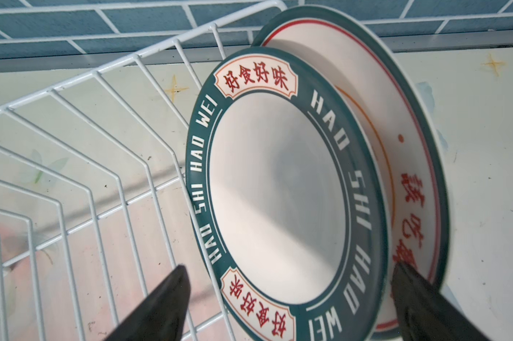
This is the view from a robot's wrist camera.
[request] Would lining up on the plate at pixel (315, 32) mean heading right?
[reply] yep
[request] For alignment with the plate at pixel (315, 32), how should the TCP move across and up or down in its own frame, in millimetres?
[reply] Move the gripper 16mm to the right and 76mm up.
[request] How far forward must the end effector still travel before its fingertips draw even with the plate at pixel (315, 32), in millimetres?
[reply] About 71mm along the axis.
